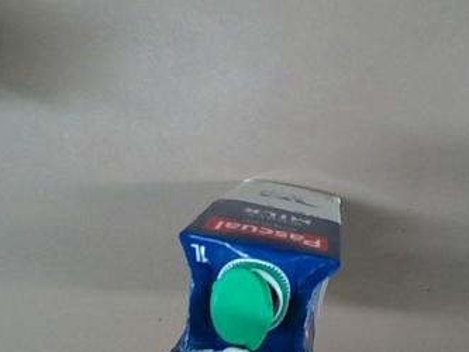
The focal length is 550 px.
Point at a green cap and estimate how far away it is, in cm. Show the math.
Position in the image: (251, 293)
Endpoints: (228, 341), (267, 262)
Size in the image = √((267 - 228)² + (341 - 262)²) = 88 px
Actual size ≈ 3.6 cm
Depth = focal length · actual size / size in the image = 550 · 3.6 / 88 = 22.5 cm
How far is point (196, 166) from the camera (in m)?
0.419
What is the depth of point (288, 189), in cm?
39.3
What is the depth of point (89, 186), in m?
0.425
